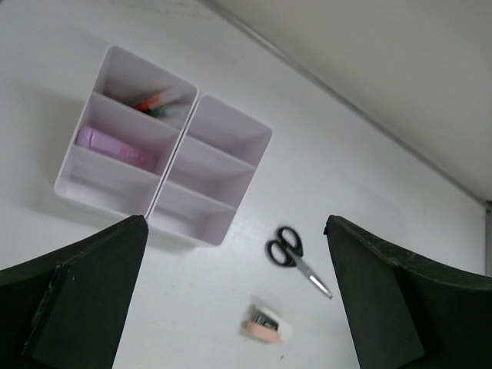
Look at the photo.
How big is the sideways gap from the hand to the purple highlighter at (115, 147), and which way in centimetres? Just the number. Count left as positive.
=> 14.0
What's the z-distance of the purple highlighter at (115, 147) from the camera in centimetres? Just the number.
=> 33.0
